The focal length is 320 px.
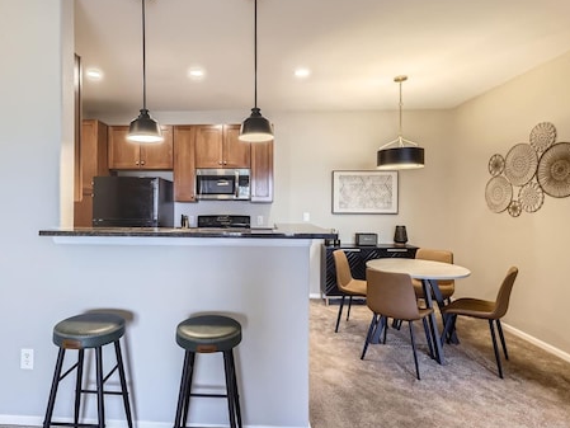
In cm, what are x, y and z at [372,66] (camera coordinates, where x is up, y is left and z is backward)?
(136, -77, -304)

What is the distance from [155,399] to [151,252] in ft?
2.72

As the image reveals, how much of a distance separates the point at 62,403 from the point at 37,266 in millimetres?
789

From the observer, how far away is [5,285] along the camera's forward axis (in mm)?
1645

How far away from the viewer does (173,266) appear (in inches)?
67.8

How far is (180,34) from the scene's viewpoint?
229 centimetres

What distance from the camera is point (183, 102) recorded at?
3834mm

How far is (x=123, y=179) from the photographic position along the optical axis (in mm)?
2944

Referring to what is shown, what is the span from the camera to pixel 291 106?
414 centimetres

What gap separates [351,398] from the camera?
2272mm

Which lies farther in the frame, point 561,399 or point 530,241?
point 530,241

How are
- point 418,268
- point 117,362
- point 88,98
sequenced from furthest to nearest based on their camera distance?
point 88,98 → point 418,268 → point 117,362

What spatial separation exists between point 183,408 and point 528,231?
3.47m

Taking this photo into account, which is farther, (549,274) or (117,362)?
(549,274)

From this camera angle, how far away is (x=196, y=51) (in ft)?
8.36

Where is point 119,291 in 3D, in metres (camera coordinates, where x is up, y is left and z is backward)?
(-0.43, 0.93, -1.70)

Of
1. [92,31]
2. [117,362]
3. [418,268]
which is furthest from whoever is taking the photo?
[418,268]

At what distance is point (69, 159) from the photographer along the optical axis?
175cm

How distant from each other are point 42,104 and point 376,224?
4.02m

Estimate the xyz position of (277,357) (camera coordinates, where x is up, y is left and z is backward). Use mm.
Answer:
(-778, 59, -1788)

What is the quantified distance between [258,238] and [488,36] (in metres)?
2.41

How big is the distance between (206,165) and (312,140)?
4.97ft

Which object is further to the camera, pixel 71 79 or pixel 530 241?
pixel 530 241
